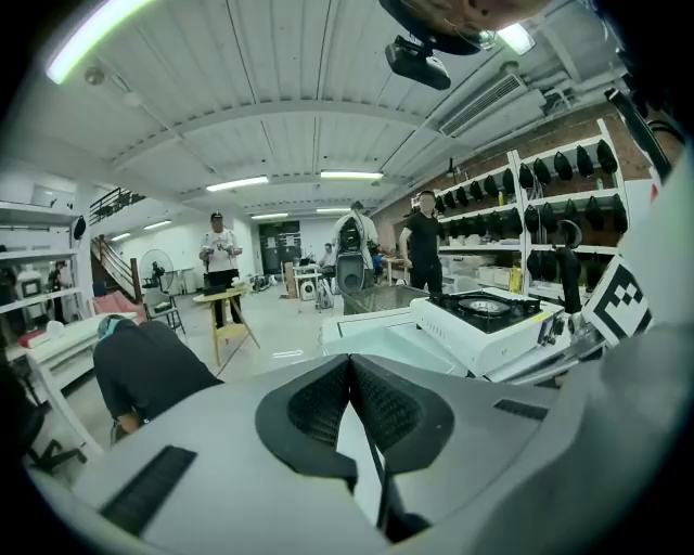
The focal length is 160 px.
lens-to-point at x=465, y=163 distance (m) ... 2.30
lens-to-point at x=301, y=260 distance (m) ... 4.48
the point at x=337, y=136 / the point at x=301, y=260 distance (m) ... 3.14
sensor-to-point at x=253, y=362 distance (m) ... 1.55
distance camera to the point at x=337, y=136 (m) ... 2.27
